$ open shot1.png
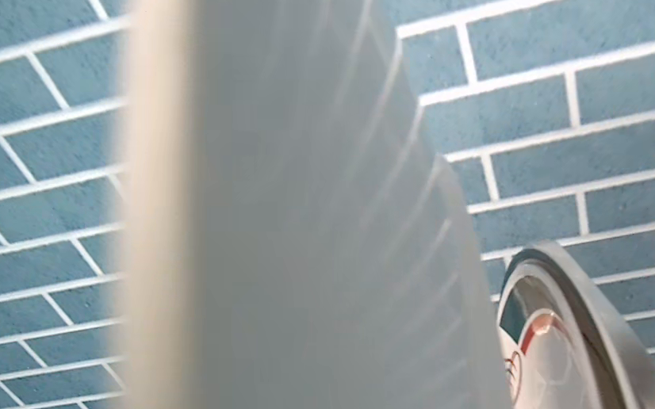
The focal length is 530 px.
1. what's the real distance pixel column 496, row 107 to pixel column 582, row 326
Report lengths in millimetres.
208 mm.
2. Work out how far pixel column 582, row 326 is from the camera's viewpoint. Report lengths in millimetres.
180 mm.
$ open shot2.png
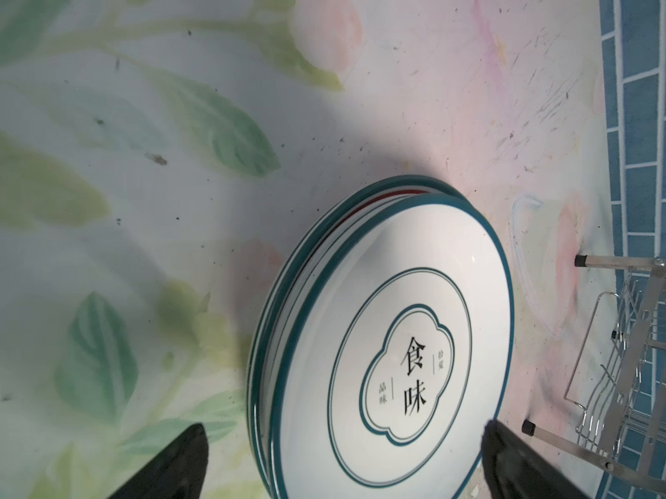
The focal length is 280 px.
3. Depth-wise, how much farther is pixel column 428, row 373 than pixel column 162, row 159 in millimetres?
59 mm.
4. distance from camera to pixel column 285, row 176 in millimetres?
144 mm.
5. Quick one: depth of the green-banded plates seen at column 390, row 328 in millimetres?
150 mm.
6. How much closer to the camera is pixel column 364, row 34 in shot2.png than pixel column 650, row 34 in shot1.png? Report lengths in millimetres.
146 mm.
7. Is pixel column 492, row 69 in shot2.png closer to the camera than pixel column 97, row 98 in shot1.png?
Yes.
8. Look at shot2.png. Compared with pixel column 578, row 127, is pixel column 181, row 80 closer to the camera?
Yes.
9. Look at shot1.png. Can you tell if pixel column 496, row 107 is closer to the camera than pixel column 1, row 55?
Yes.
